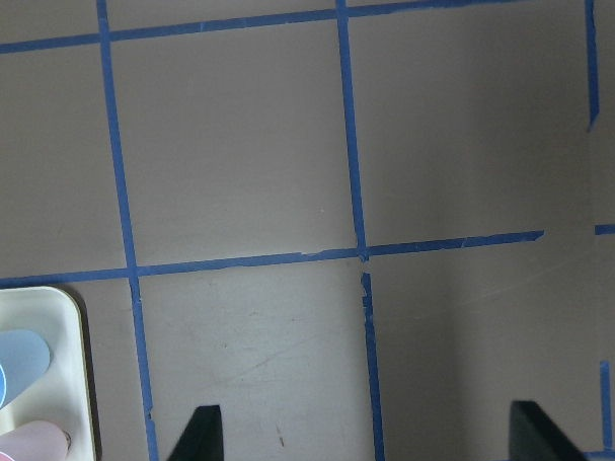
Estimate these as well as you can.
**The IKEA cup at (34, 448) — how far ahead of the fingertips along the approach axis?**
about 0.270 metres

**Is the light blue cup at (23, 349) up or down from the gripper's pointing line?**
down

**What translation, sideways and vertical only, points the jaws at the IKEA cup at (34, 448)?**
left by 0.296 metres, down by 0.170 metres

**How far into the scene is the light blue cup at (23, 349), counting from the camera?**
about 0.455 metres

